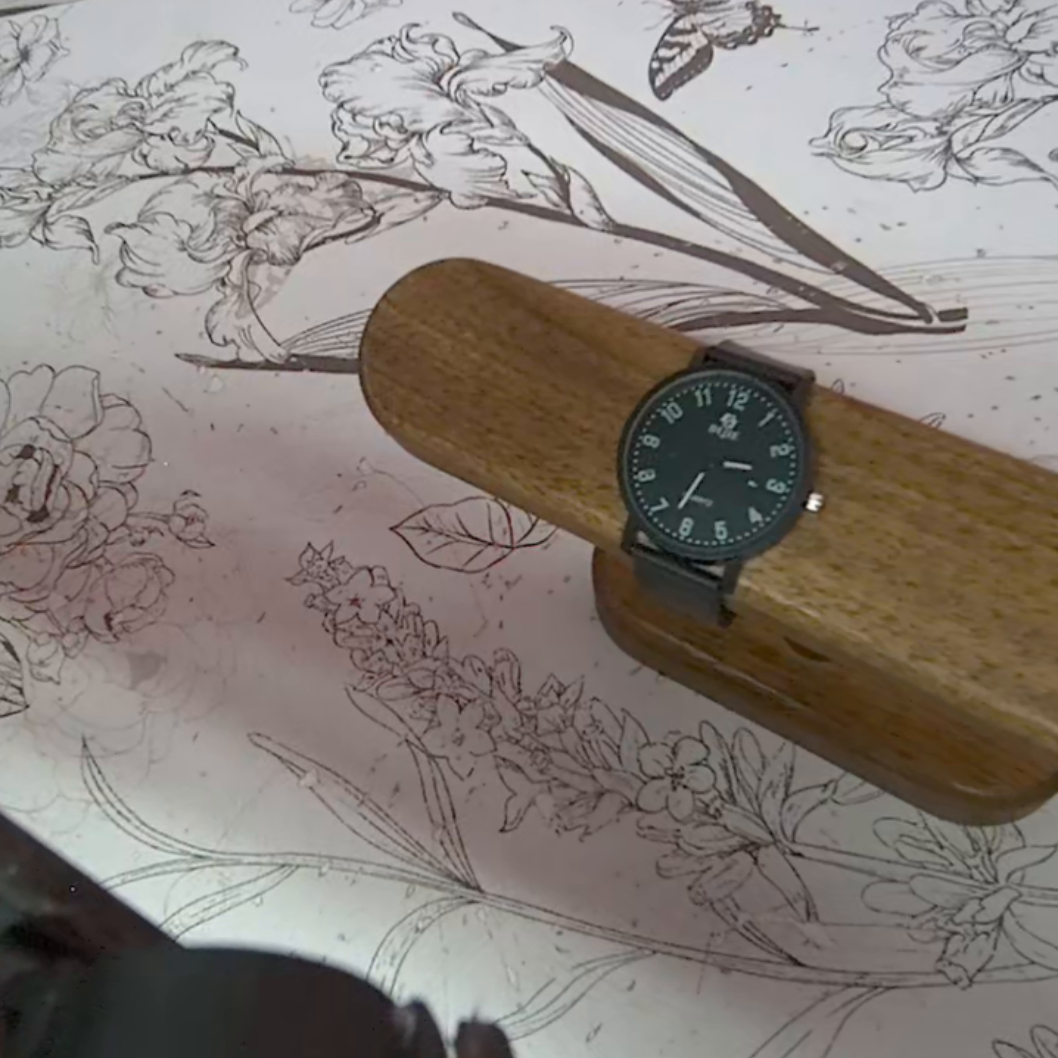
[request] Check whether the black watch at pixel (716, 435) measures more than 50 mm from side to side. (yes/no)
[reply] no
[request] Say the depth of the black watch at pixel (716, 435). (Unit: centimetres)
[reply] 21.3 cm
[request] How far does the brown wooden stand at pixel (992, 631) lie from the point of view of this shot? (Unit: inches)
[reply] 7.5 in
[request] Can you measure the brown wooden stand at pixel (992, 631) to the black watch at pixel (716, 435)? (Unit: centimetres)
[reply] 6.3 cm
